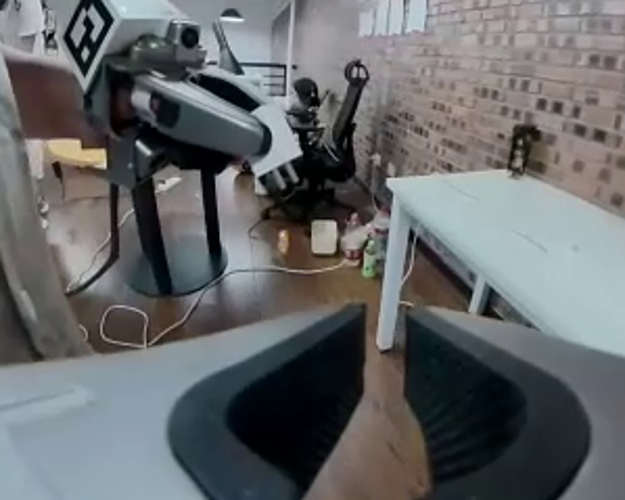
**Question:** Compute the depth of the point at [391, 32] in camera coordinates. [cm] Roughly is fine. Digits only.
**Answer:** 178

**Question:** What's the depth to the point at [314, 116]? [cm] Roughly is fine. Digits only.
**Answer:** 217

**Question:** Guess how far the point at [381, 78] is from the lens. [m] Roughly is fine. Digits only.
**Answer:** 2.04

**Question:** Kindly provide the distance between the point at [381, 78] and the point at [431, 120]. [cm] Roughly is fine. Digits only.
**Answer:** 76

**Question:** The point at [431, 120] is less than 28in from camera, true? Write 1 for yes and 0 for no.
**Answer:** 0

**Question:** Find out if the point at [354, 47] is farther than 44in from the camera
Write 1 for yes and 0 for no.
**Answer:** 1

